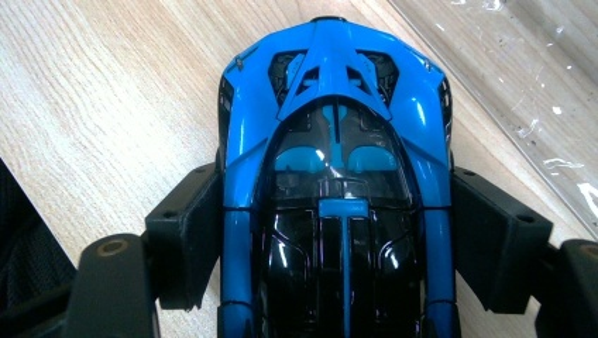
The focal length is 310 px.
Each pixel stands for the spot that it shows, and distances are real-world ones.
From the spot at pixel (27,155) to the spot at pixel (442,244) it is 138 mm.
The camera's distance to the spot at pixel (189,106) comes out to 112 mm.
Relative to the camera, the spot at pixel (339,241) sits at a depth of 65 mm.
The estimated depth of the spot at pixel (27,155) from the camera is 109 mm.
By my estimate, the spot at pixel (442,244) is 71 mm from the camera.
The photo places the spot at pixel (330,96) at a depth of 75 mm.
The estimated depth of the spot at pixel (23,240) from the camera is 160 mm.
